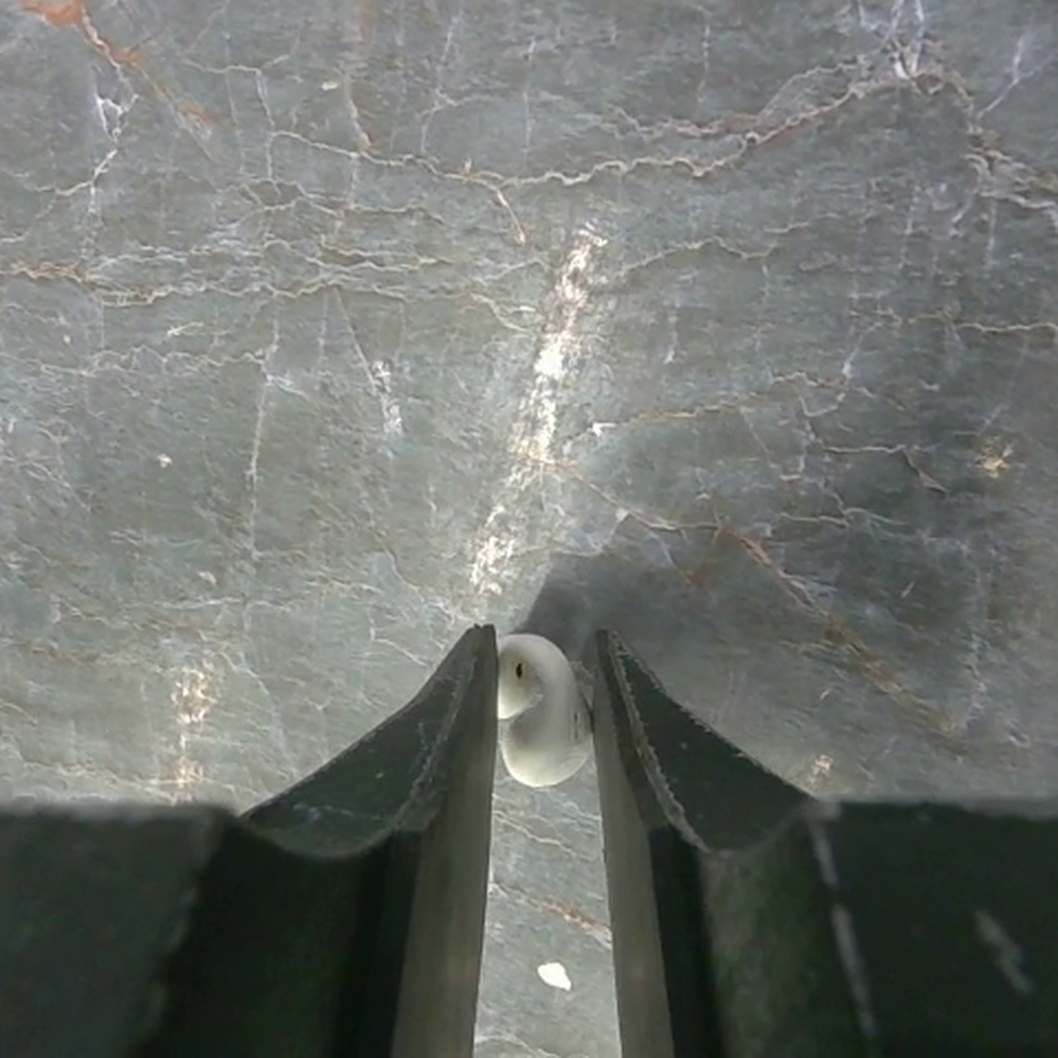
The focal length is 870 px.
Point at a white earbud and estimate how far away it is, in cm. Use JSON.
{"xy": [545, 739], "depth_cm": 15.6}
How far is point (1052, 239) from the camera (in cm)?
11.8
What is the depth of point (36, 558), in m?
0.203
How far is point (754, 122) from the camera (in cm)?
12.7
